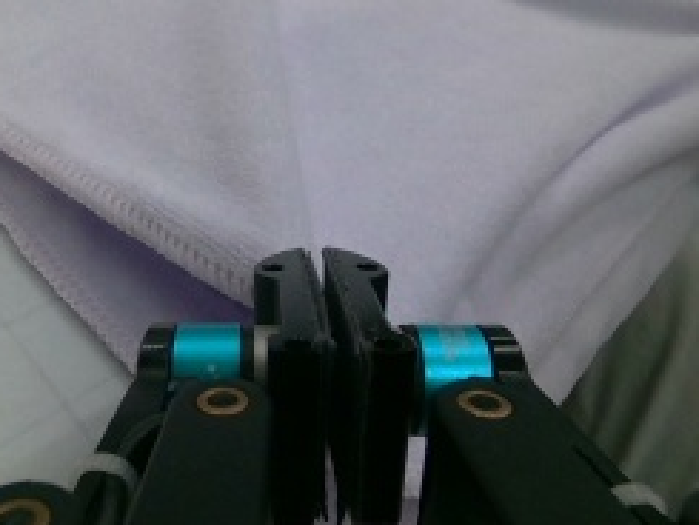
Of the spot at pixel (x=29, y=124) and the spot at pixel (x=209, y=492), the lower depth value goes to the spot at pixel (x=209, y=492).
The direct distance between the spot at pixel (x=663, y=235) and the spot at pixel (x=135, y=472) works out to 23.3 cm.
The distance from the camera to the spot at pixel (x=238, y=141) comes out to 16.8 cm.
